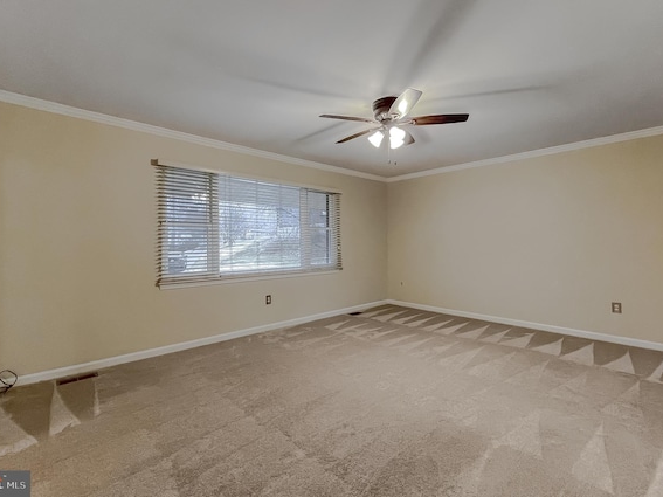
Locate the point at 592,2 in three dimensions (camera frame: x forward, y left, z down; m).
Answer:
(1.63, -1.30, -1.23)

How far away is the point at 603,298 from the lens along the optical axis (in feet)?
12.6

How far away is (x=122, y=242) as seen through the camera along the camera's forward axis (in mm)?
3111

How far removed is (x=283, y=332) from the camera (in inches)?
163

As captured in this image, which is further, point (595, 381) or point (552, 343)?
point (552, 343)

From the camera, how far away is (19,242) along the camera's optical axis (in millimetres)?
2592

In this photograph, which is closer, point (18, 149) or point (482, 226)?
point (18, 149)

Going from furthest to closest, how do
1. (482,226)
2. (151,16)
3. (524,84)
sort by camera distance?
(482,226) > (524,84) > (151,16)

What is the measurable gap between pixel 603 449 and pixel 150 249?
3.88m

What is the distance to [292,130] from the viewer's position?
3380mm

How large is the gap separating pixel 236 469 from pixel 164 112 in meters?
2.91

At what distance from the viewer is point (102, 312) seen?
2.99 meters

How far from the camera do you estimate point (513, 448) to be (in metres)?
1.85

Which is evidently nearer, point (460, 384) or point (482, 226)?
point (460, 384)

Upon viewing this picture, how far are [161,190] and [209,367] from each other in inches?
75.0

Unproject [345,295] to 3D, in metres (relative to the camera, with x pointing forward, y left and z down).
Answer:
(5.23, -0.22, 0.77)

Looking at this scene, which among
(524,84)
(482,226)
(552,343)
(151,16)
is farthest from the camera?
(482,226)

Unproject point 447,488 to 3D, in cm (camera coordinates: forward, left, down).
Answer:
(155, -55, 115)

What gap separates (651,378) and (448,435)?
85.5 inches

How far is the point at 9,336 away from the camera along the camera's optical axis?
2.55m

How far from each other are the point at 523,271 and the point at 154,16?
476 cm

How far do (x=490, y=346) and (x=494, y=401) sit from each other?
134cm

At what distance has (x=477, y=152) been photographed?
14.2ft
